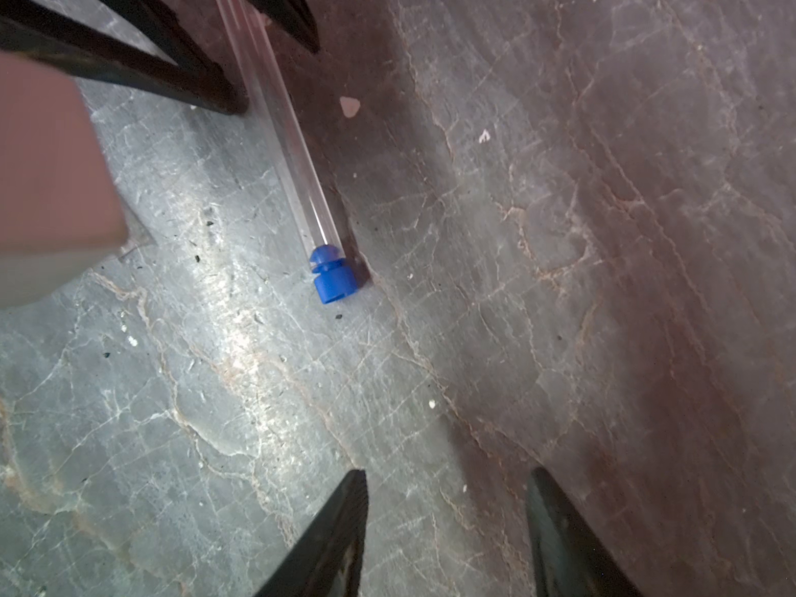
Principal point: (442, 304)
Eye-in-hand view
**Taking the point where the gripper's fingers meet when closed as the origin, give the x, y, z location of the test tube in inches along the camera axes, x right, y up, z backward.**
-2.9, 5.1, -2.0

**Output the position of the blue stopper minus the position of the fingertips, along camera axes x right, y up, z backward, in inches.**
-1.7, 2.2, -1.7

